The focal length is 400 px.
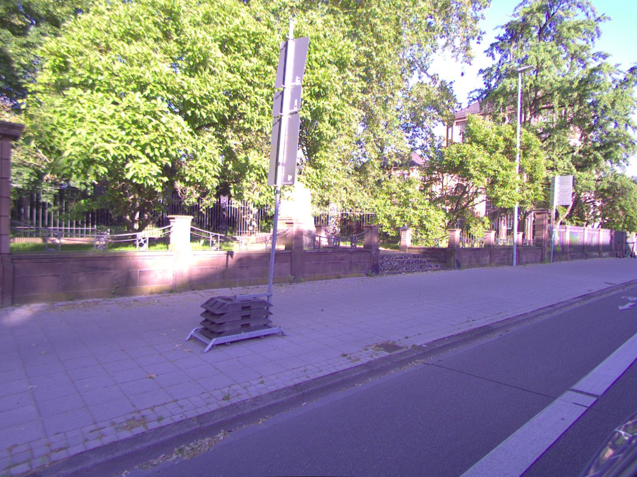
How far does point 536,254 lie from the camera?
20.4m

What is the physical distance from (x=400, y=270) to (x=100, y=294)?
28.8 ft

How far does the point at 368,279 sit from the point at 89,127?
733cm

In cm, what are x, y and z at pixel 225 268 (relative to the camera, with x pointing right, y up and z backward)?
(-202, -62, -855)

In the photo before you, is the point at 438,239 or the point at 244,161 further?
the point at 438,239

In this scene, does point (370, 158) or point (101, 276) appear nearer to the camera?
point (101, 276)

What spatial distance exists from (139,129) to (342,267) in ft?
21.5

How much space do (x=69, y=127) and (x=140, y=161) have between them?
1.23m

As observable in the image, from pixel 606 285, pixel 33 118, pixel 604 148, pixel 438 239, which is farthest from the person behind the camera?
pixel 604 148

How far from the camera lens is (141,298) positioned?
7.02 meters

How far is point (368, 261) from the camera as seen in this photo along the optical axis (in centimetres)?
1168

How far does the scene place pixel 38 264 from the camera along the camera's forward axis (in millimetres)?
6276

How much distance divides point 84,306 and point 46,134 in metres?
2.66

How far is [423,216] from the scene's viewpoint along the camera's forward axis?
18.9 m

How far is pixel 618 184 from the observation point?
31.6m

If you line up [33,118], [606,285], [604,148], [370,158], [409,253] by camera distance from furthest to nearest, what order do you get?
[370,158], [604,148], [409,253], [606,285], [33,118]

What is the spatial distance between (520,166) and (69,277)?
1925 cm

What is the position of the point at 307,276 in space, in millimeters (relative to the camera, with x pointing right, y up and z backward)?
(-294, -949, -10131)

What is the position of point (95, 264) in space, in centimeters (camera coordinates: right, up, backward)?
(-389, -44, -681)

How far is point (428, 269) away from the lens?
13609 mm

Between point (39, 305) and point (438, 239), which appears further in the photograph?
point (438, 239)

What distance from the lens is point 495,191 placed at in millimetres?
19474

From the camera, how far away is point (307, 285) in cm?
920
